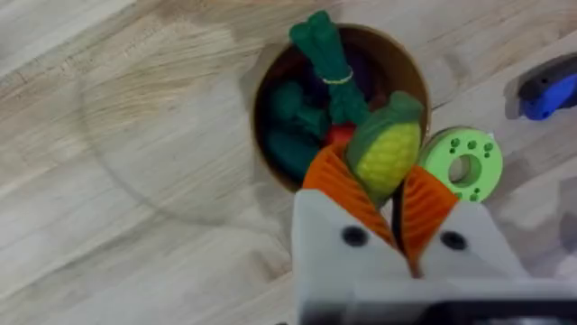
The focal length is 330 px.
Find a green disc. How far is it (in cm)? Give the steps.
Location: (465, 144)
Endpoints: (435, 134), (496, 184)
Size in the image = √((496 - 435)² + (184 - 134)²) = 79 px
Actual size ≈ 8.6 cm
Depth = focal length · actual size / size in the image = 330 · 8.6 / 79 = 35.9 cm
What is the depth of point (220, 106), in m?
0.342
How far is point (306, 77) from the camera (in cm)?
28.4
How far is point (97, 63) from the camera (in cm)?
32.8
